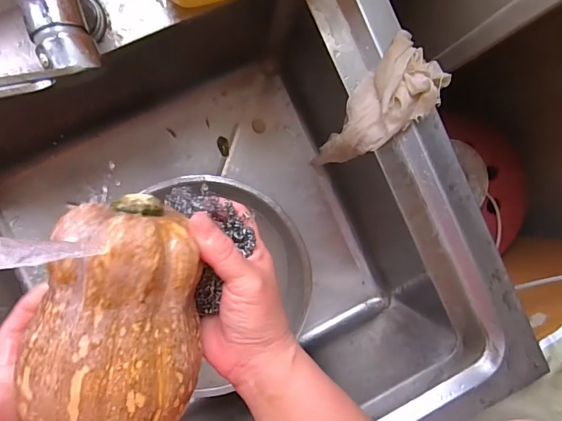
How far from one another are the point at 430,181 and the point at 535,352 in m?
0.212

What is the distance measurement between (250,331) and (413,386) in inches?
9.13

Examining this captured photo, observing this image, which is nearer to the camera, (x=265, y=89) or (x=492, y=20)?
(x=492, y=20)

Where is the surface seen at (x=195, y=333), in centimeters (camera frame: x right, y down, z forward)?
(-5.6, 8.0, 26.4)

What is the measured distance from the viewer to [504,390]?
0.414 metres

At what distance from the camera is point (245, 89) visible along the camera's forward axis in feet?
1.910

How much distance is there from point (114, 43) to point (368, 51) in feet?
0.772

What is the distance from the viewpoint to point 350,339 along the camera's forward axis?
0.558 metres

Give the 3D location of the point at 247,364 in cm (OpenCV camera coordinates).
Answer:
(-2.3, 10.4, 27.3)

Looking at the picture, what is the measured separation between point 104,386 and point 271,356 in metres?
0.102

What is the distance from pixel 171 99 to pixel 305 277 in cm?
30.9

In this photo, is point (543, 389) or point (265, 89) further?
point (265, 89)

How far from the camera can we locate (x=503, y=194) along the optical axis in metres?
0.806

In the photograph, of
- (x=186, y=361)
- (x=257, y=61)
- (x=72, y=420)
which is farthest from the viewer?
(x=257, y=61)

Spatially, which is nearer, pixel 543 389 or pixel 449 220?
pixel 449 220

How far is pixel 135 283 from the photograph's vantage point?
0.219m

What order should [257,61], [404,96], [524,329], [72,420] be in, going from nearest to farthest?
[72,420] < [404,96] < [524,329] < [257,61]

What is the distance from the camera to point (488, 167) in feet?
2.617

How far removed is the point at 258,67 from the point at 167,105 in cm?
13.9

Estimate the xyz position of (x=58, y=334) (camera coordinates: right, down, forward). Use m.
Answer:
(-0.121, 0.068, 0.222)

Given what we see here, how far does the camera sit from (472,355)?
0.415 meters

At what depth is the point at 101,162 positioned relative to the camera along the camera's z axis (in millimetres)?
568

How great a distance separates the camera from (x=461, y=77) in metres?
0.800
